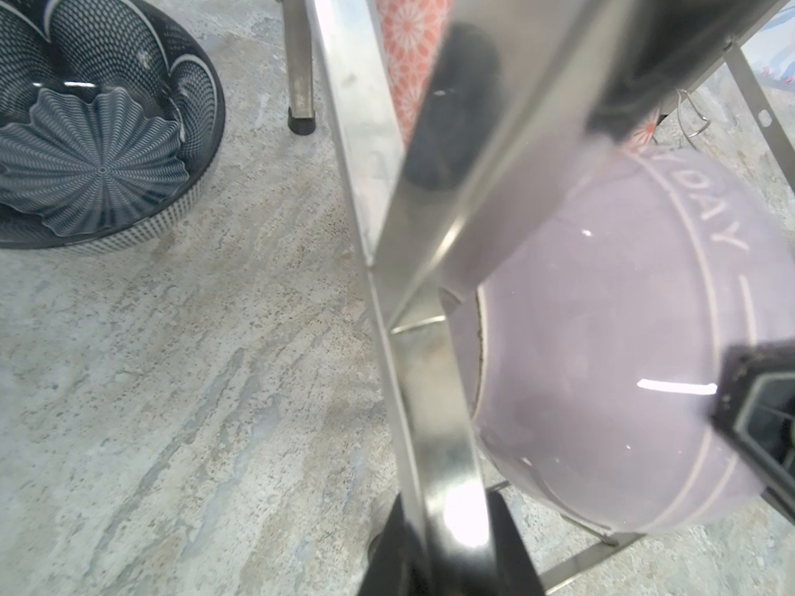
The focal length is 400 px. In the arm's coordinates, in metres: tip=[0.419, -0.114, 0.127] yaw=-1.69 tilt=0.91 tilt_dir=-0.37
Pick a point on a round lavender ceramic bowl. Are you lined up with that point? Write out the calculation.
Round lavender ceramic bowl: at (605, 349)
Spot straight below the gripper: (452, 513)
Error right in the image: about 0.023 m
Error up in the image: about 0.031 m
Image right, in the arm's axes = (cos(yaw), sin(yaw)) = (cos(-1.69), sin(-1.69)) = (-0.119, -0.993)
Image up, in the arm's axes = (-sin(yaw), cos(yaw)) = (0.993, -0.119)
Move = error right * image right + error up * image up = 0.023 * (-0.119, -0.993) + 0.031 * (0.993, -0.119) = (0.028, -0.027) m
Goal = tip + move = (0.419, -0.114) + (0.028, -0.027) = (0.447, -0.141) m
Length of the move = sqrt(0.028^2 + (-0.027)^2) = 0.039 m
Lined up (within 0.02 m)? 0.039 >= 0.02, so no
